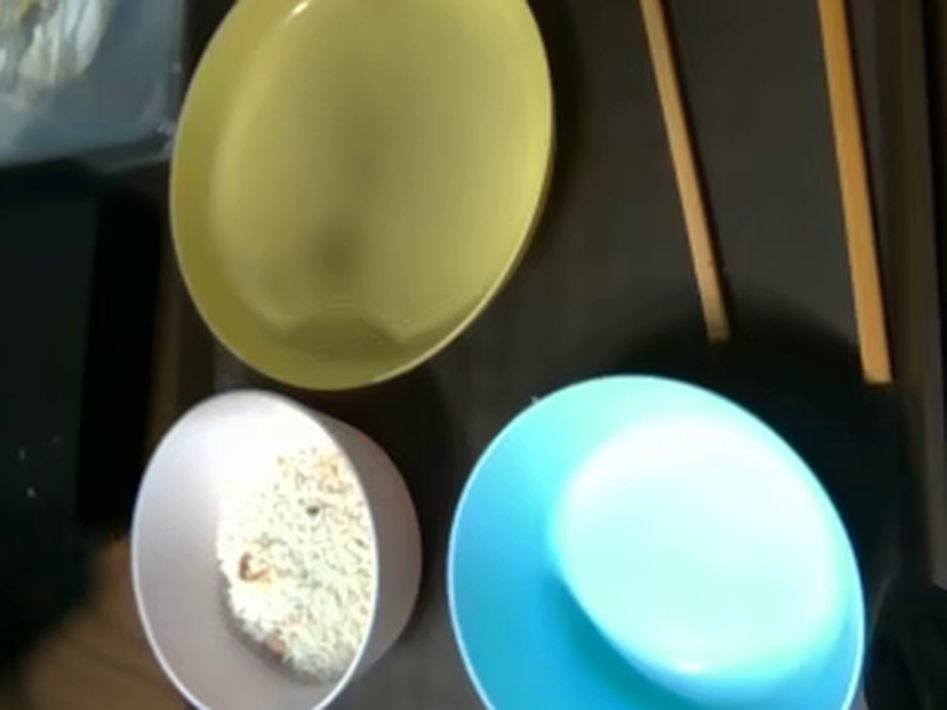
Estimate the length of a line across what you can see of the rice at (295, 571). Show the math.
True size ~ 8.5 cm
Edges: (295, 450), (295, 674)
Size in pixels = 674 - 450 = 224 px
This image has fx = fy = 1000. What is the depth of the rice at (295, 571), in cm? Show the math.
Depth = focal length * true size / size in pixels = 1000 * 8.5 / 224 = 37.9 cm
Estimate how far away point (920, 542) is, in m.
0.275
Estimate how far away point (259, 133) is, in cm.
43.6
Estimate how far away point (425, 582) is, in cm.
36.7
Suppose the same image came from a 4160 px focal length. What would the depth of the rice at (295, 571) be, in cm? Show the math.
Depth = focal length * true size / size in pixels = 4160 * 8.5 / 224 = 157.9 cm
